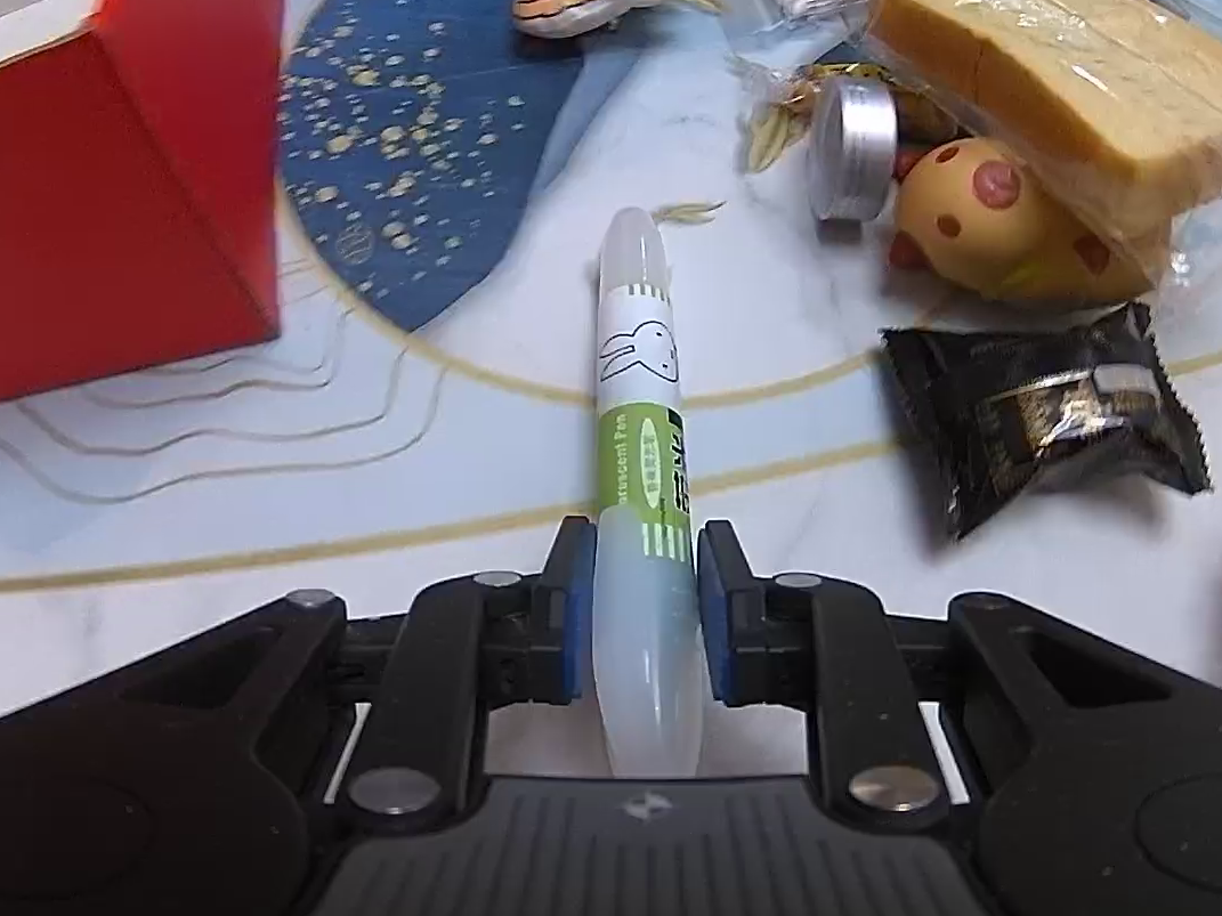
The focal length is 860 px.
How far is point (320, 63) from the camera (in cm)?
26.4
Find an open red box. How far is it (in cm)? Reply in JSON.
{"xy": [26, 212], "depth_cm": 14.2}
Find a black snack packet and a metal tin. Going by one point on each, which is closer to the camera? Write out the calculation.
Black snack packet: pixel (1043, 419), depth ≈ 17.7 cm
Metal tin: pixel (854, 138), depth ≈ 20.6 cm
Compare the depths: 17.7 < 20.6
Closer to the camera: black snack packet
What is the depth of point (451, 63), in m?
0.264
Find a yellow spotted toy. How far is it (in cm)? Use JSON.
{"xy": [974, 225], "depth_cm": 19.1}
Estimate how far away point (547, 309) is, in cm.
21.9
